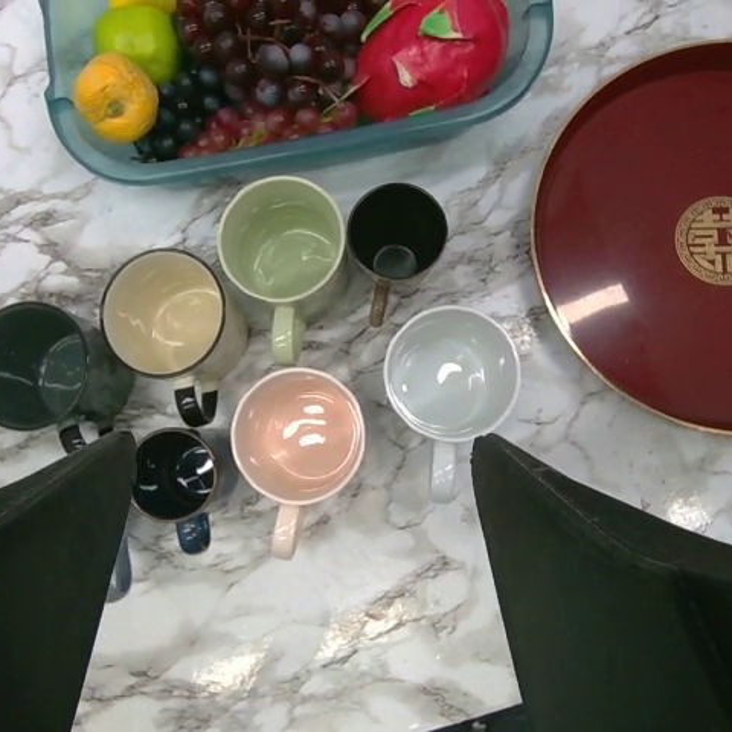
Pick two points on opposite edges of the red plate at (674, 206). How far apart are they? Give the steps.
True span ≈ 28.4 cm
Opposite edges: (671, 52), (671, 418)
Apparent span = 418 - 52 = 366 px
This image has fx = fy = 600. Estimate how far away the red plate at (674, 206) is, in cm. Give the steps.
Depth = focal length * true span / apparent span = 600 * 28.4 / 366 = 46.6 cm
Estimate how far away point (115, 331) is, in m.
0.412
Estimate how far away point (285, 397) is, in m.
0.418
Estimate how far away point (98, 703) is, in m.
0.463
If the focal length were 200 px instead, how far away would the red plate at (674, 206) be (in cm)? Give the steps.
Depth = focal length * true span / apparent span = 200 * 28.4 / 366 = 15.5 cm
